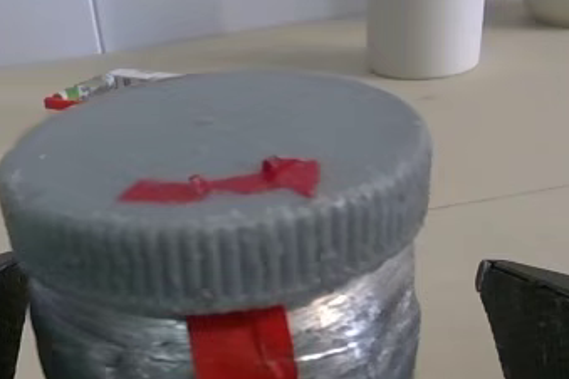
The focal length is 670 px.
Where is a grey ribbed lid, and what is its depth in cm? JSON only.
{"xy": [222, 252], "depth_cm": 5.7}
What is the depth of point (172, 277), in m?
0.060
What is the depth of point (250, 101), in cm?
8.0
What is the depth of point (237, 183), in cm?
6.2
